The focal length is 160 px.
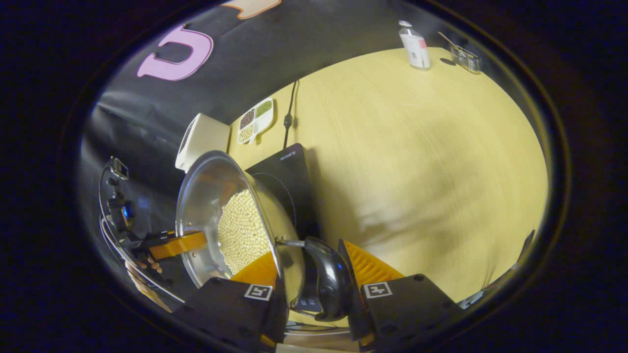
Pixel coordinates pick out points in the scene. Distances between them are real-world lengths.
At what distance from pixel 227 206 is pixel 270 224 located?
0.193 m

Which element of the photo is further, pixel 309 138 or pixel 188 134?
pixel 188 134

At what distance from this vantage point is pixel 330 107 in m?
0.343

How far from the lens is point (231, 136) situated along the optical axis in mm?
554

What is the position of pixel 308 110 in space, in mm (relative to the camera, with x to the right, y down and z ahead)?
(-16, -210, 376)

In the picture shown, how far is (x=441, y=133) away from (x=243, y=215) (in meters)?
0.374

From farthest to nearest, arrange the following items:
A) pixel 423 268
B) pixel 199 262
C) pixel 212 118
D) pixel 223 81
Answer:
pixel 212 118
pixel 223 81
pixel 199 262
pixel 423 268

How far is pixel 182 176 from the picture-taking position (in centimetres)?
61.4

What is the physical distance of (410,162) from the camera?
0.226 metres

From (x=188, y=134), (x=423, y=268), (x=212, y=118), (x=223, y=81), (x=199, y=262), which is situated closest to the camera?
(x=423, y=268)

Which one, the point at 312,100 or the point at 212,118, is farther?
the point at 212,118

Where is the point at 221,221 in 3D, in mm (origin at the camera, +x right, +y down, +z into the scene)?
(-182, 90, 258)

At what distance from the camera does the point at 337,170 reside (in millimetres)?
291

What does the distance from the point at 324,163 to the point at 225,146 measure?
0.435 m

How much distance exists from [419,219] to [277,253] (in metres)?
0.211

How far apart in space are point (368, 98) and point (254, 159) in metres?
0.352

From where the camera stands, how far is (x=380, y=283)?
6.3cm

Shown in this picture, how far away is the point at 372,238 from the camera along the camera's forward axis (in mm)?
226

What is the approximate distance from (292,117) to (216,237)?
1.185ft

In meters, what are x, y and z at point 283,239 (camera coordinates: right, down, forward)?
(-0.023, 0.049, 0.107)

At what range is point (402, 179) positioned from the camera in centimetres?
22.8

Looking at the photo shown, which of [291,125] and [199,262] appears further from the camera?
[291,125]

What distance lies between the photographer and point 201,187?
23.4cm
